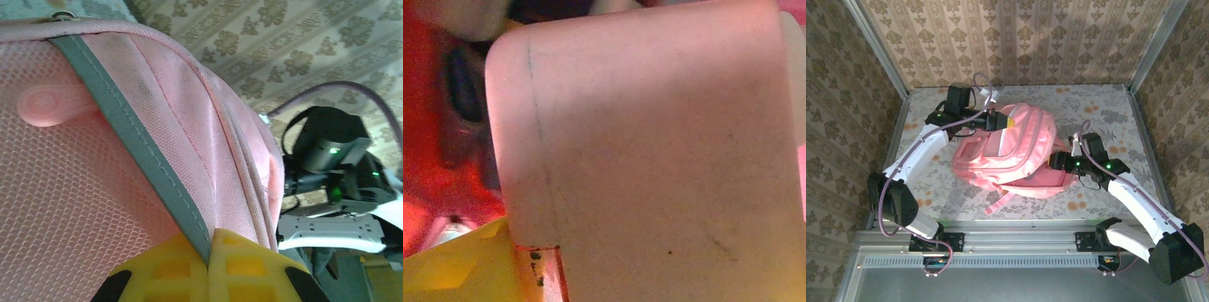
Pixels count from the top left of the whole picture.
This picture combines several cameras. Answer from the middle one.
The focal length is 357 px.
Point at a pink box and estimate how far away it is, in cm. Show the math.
Pixel: (654, 147)
Opposite edges: (496, 157), (797, 157)
Apparent span = 797 - 496 = 301 px
Physical span: about 5.6 cm
Depth = focal length * physical span / apparent span = 357 * 5.6 / 301 = 6.6 cm
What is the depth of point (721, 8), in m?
0.065
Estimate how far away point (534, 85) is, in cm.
6.4
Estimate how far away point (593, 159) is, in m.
0.066
